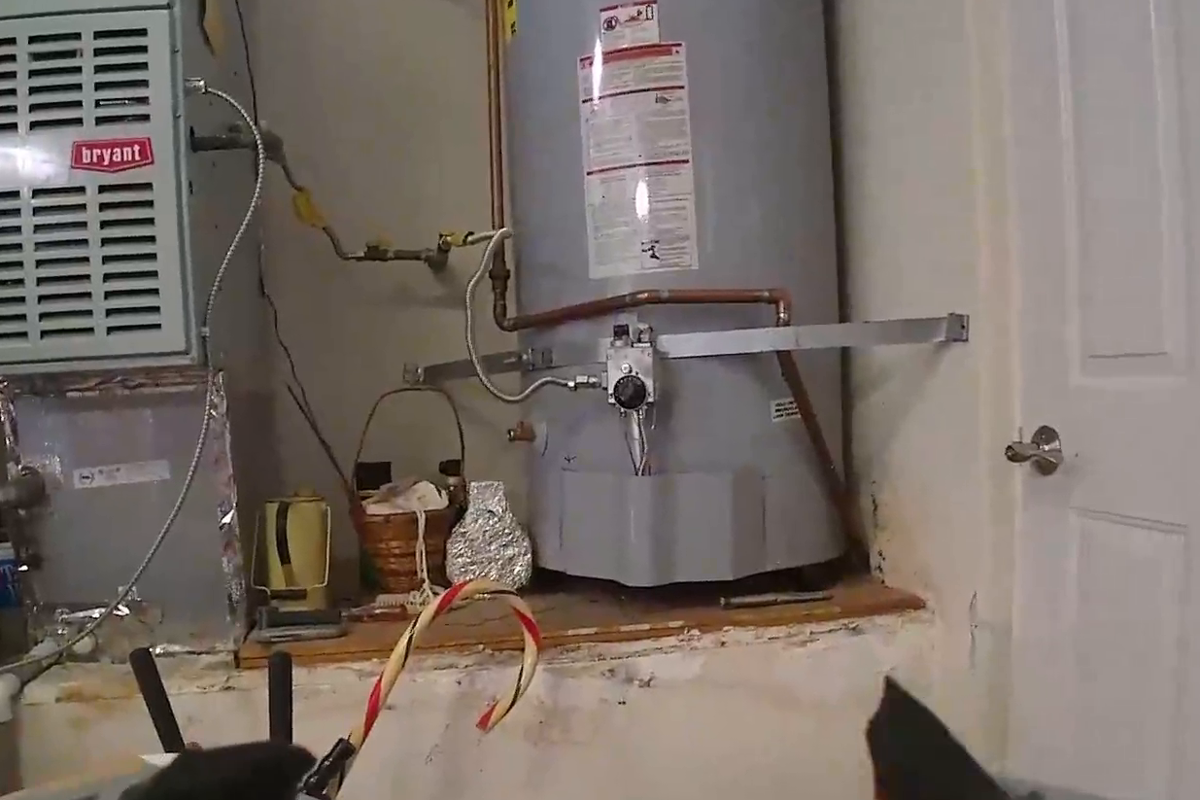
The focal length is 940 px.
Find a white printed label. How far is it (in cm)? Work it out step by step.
Pixel: (632, 94)
Endpoints: (630, 45), (645, 272)
Size in pixels = sqrt((645 - 630)**2 + (272 - 45)**2) = 227 px
True size ~ 38.3 cm
Distance = focal length * true size / size in pixels = 940 * 38.3 / 227 = 158.6 cm
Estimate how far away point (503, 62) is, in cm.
172.8
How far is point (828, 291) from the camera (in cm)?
172.3
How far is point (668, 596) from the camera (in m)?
1.67
